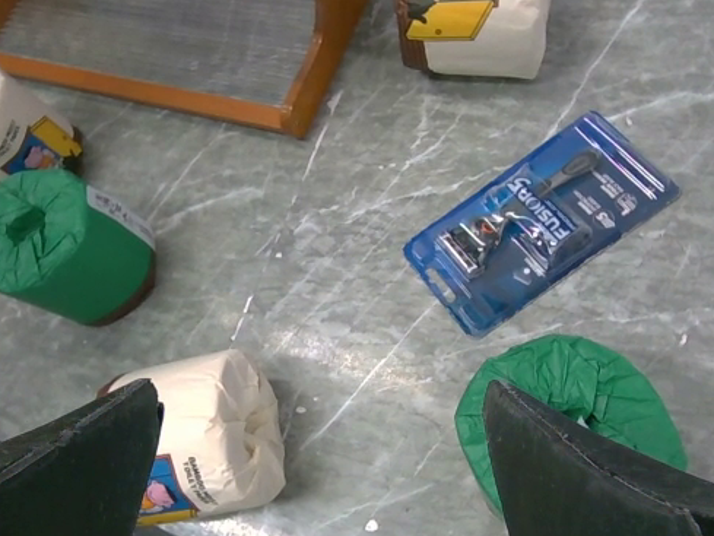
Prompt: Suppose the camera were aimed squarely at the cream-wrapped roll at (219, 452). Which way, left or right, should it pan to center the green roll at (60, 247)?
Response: left

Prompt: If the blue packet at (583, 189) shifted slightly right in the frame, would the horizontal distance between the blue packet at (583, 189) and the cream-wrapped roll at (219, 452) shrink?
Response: no

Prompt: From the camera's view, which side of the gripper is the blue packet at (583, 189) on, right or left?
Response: right

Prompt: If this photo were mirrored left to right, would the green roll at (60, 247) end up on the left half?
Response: no

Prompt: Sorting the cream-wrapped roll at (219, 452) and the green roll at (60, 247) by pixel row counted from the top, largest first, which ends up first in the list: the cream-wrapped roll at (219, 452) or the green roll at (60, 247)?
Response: the cream-wrapped roll

